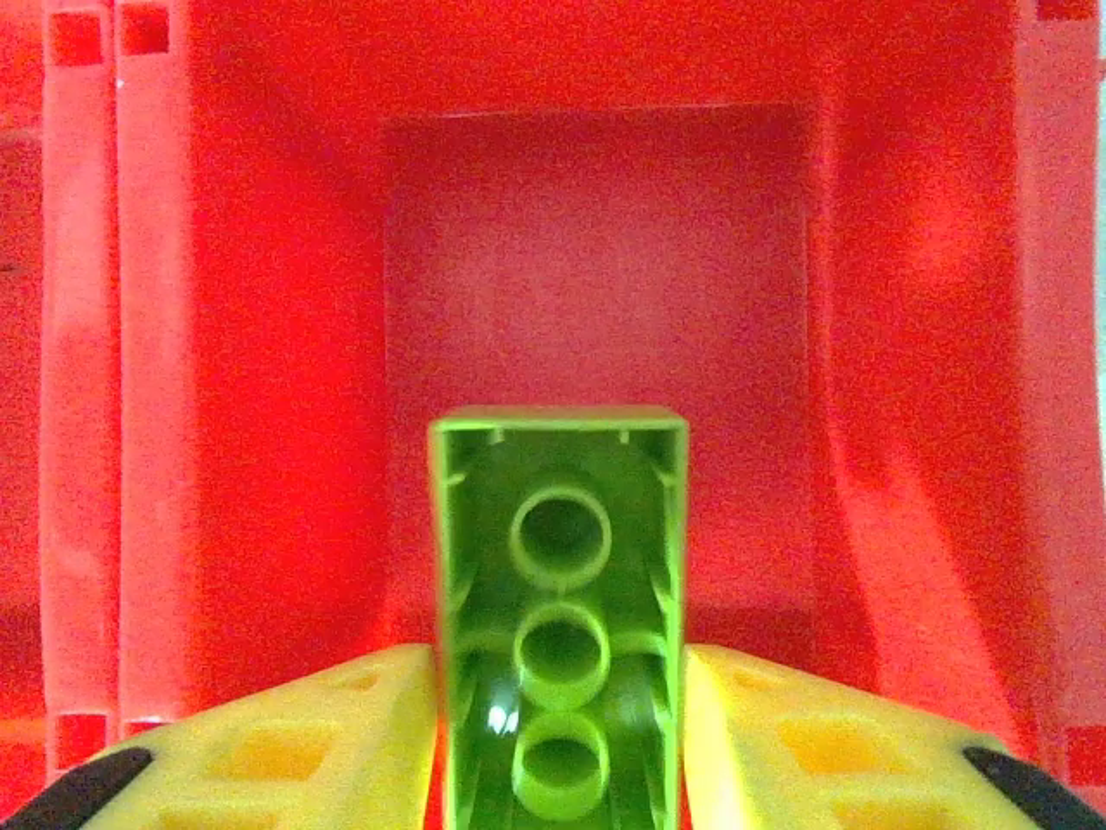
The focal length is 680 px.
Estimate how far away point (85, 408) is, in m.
0.09
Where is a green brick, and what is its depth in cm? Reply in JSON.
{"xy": [559, 502], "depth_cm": 9.4}
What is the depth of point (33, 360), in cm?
16.3
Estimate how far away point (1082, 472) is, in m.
0.08
